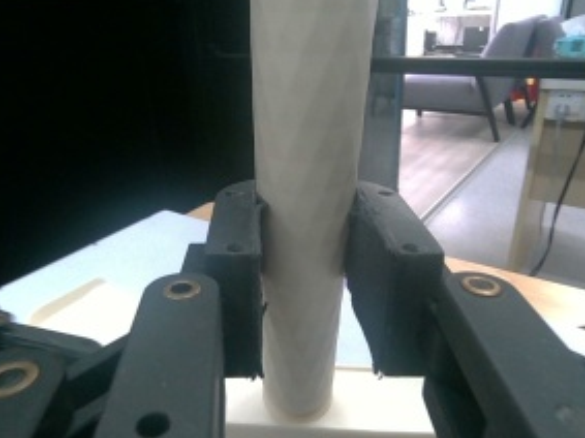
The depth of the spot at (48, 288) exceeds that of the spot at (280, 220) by 387 millimetres.
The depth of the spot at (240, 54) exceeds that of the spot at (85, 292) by 955 millimetres.
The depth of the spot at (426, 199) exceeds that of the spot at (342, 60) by 2237 millimetres.
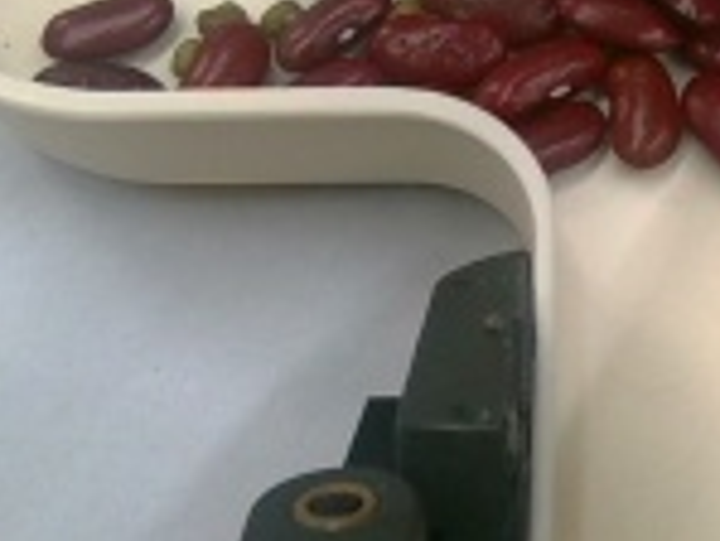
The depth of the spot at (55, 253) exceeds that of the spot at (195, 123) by 31 millimetres.
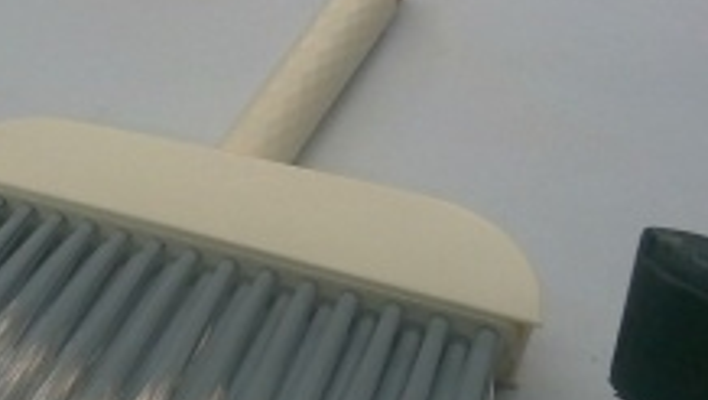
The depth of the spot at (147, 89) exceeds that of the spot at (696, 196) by 37 millimetres.
